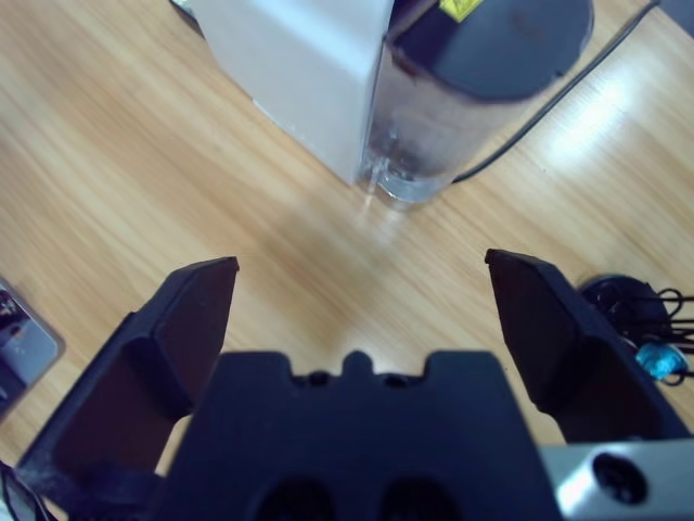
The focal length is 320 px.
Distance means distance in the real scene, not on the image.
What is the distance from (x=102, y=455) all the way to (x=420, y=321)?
0.257m

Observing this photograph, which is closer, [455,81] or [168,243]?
[455,81]

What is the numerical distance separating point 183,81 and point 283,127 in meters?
0.108

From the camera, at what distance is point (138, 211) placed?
28.7cm

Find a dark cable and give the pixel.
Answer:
(564, 91)

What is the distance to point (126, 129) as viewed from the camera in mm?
295

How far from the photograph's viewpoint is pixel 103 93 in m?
0.297

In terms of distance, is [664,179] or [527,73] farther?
[664,179]

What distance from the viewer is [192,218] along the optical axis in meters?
0.290

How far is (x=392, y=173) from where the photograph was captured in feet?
0.804

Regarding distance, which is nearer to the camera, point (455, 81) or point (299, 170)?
point (455, 81)

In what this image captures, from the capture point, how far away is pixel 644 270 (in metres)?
0.314

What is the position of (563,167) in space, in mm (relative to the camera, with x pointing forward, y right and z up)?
(321, 208, 108)

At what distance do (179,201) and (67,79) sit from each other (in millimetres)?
166

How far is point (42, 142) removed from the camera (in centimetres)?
28.7

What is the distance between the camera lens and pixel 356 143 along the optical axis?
0.736 ft

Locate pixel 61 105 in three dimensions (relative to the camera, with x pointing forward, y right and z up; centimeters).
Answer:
(29.3, -27.7, 15.9)

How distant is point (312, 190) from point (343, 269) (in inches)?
3.14
